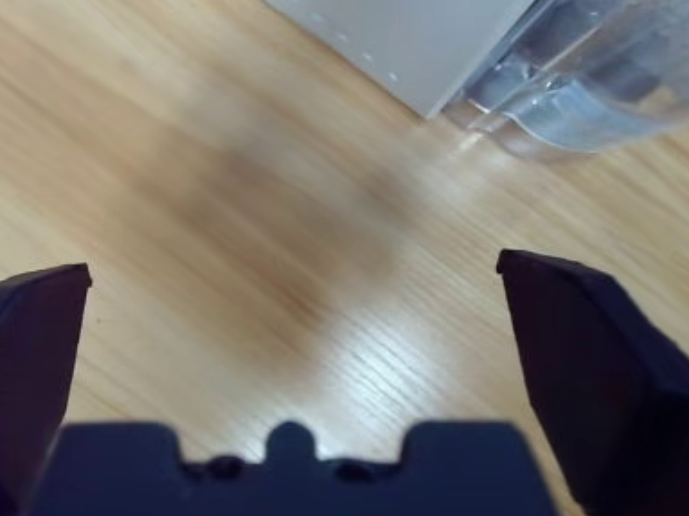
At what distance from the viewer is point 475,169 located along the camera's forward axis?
235 mm

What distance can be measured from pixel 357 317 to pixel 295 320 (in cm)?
2.7

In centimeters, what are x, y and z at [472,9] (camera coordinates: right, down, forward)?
(3.2, -6.2, 14.3)

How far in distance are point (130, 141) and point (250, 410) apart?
0.422 ft

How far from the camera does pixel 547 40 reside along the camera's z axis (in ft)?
0.491

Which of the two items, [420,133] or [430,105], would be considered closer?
[430,105]

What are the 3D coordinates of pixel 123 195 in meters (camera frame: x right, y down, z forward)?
(-0.096, -0.027, 0.225)

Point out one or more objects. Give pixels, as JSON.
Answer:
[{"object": "clear water tank", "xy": [677, 13]}]

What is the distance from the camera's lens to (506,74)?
0.581 feet

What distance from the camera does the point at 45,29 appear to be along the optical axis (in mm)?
223

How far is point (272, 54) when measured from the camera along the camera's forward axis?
0.753 feet

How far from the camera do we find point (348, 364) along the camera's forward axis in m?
0.232

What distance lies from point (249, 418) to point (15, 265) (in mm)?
124

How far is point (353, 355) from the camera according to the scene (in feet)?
0.761

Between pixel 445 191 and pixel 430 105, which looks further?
pixel 445 191

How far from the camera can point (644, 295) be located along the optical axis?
0.787ft

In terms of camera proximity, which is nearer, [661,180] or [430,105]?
[430,105]

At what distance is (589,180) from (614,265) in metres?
0.037
